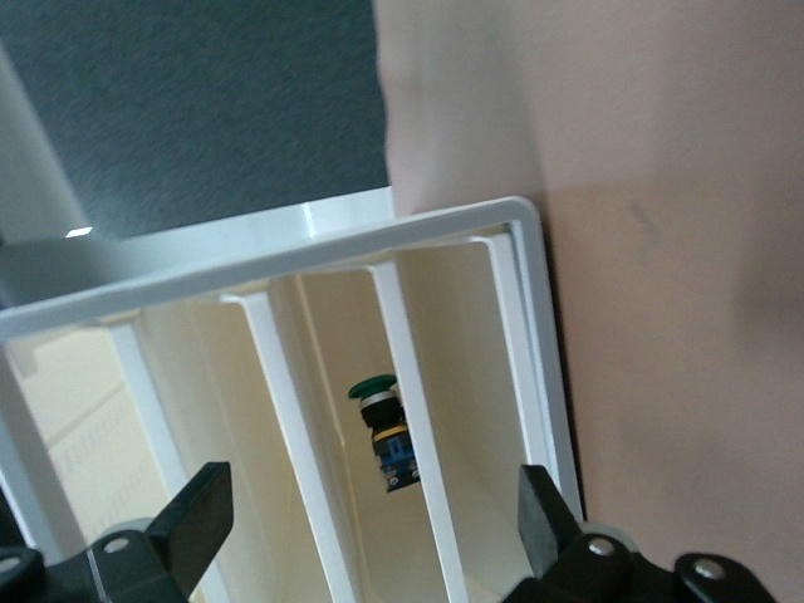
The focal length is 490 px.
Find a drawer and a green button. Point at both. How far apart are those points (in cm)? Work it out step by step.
Drawer: pixel (415, 415), depth ≈ 26.9 cm
Green button: pixel (381, 422), depth ≈ 34.1 cm
Offset in the image plane ≈ 3.1 cm
Depth offset = 34.1 − 26.9 = 7.2 cm
Distance = √(offset in the image plane² + depth offset²) = √(3.1² + 7.2²) = 7.8 cm
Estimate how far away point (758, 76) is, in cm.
13.0
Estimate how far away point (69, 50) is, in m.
2.145
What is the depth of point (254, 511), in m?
0.378
